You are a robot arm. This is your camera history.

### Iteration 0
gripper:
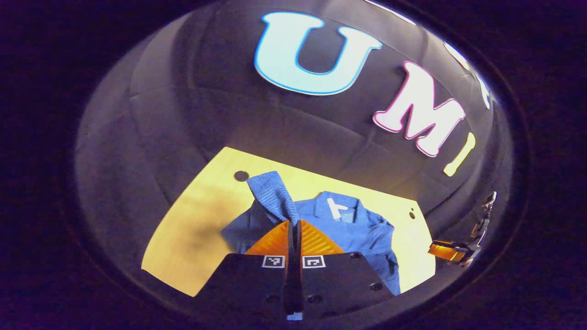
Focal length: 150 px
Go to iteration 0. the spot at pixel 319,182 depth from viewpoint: 577mm
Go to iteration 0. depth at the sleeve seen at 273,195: 166mm

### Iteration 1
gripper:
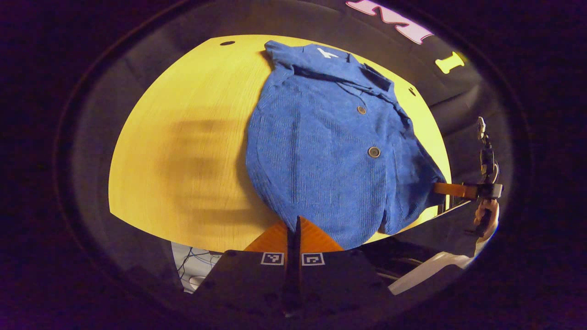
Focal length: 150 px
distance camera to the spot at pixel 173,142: 181mm

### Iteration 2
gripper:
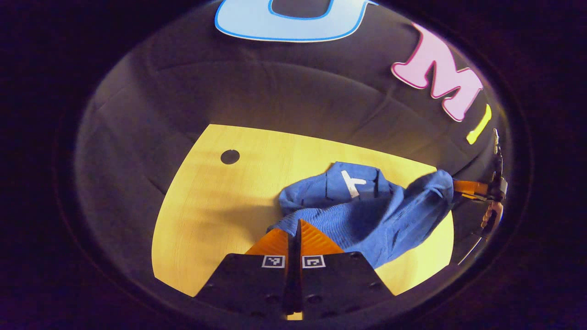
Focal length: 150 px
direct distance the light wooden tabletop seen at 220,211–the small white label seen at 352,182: 351mm
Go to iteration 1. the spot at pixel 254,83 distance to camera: 234mm
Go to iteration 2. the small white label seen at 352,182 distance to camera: 376mm
